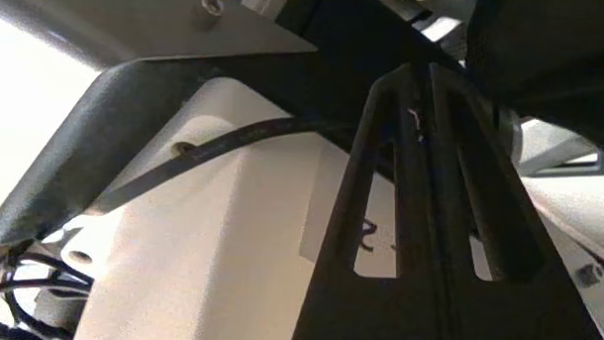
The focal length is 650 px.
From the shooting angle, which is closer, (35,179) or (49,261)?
(35,179)

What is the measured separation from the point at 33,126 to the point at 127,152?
0.039 m

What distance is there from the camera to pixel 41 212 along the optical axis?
0.961 ft

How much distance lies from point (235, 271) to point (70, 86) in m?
0.084

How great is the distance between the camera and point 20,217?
29.2 cm

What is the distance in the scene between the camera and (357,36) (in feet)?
1.122

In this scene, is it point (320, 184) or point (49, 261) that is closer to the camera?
point (320, 184)

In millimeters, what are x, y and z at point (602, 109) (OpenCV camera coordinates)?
(130, -26, 268)

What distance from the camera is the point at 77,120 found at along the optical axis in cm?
23.6

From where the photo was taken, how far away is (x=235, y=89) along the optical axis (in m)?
0.237

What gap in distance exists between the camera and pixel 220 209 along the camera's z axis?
8.39 inches

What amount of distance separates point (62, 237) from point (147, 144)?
7.9 centimetres

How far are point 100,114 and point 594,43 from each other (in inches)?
7.18

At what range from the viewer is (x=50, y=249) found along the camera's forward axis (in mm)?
323

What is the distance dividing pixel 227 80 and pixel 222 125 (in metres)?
0.019

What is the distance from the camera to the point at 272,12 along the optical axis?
316 millimetres

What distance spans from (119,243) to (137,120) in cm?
5.5

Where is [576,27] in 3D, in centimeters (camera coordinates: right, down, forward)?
(10.0, -5.2, 22.4)

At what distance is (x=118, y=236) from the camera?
27.9cm

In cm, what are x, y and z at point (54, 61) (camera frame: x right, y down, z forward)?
(-8.0, -3.5, 21.5)
